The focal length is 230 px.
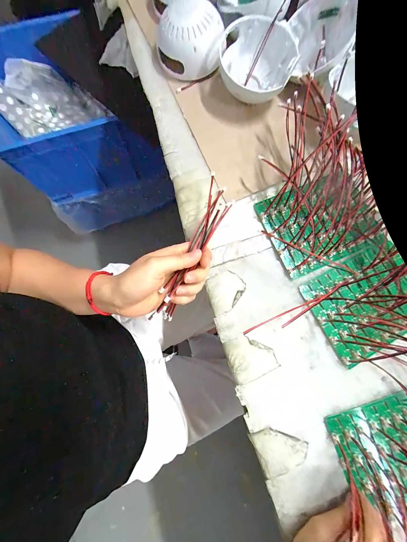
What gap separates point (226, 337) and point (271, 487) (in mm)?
188

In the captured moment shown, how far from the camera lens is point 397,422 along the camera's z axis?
293 mm

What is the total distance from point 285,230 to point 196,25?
296mm

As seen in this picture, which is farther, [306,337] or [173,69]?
[173,69]

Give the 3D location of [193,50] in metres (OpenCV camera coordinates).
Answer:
(-0.015, -0.316, 0.333)

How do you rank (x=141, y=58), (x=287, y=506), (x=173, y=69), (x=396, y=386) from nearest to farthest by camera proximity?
(x=287, y=506) → (x=396, y=386) → (x=173, y=69) → (x=141, y=58)

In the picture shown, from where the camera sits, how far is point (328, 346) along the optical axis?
1.035 feet

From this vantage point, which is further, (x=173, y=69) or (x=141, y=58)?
(x=141, y=58)

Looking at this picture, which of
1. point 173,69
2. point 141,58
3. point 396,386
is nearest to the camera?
point 396,386

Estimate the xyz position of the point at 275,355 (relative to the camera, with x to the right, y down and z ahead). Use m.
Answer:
(0.096, 0.113, 0.311)

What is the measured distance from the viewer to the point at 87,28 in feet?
1.59

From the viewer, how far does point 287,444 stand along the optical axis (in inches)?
11.49

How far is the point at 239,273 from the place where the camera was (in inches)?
12.92

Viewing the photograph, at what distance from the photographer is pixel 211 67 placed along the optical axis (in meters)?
0.36

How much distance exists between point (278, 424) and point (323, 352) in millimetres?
109

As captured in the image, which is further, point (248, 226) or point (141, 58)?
point (141, 58)

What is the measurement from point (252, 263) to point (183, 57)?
0.32m

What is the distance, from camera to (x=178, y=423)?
489 mm

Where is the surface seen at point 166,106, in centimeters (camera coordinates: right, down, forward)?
(-5.9, -26.1, 36.9)

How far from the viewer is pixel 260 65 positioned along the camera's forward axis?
0.37 meters

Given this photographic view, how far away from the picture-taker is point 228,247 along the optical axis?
1.100 ft

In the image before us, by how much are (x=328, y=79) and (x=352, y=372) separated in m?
0.42

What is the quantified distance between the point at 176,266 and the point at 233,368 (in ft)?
0.53
